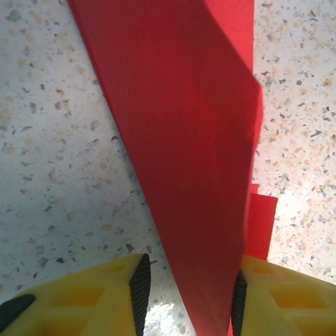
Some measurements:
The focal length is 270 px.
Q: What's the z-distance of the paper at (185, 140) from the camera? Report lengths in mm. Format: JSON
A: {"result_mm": 100}
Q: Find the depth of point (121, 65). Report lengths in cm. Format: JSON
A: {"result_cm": 9.7}
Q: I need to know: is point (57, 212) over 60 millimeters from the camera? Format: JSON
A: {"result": true}
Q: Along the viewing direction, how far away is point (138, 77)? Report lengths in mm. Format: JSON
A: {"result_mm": 98}
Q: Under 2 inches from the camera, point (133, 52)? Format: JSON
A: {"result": false}
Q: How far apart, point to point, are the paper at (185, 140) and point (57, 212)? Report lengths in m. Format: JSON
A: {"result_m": 0.052}
